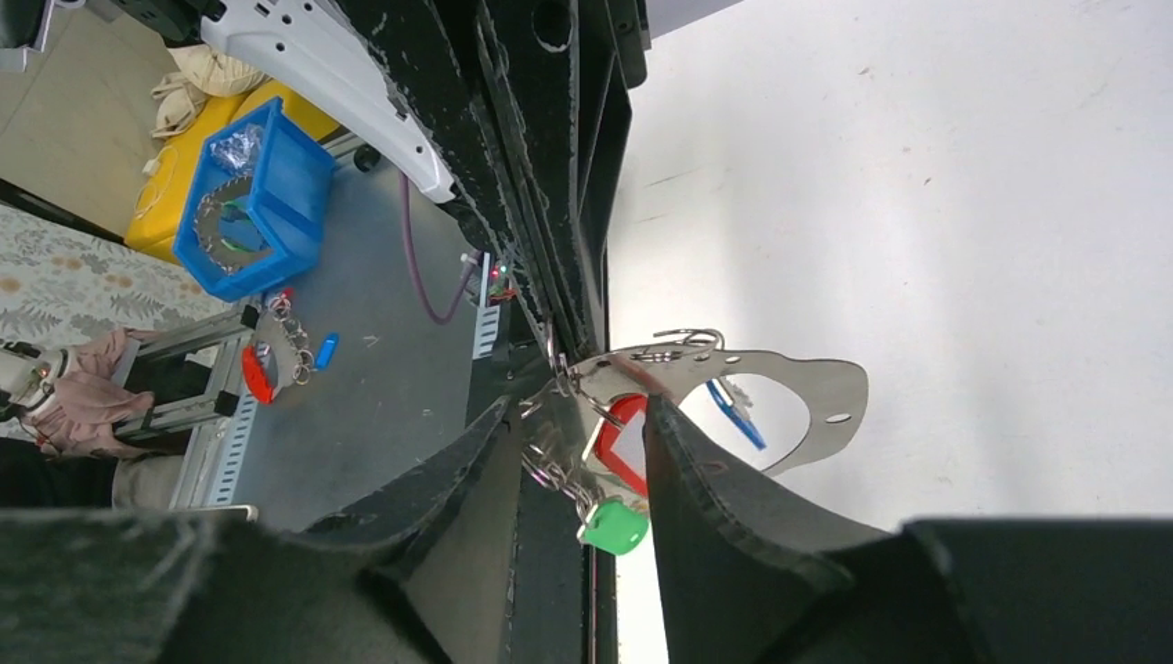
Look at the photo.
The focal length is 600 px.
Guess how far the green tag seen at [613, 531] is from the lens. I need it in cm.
around 18.5 cm
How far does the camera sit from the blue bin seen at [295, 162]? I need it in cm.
around 80.2 cm
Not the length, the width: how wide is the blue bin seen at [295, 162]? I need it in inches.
around 7.5 in
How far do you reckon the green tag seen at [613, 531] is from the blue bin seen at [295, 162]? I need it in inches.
around 31.3 in
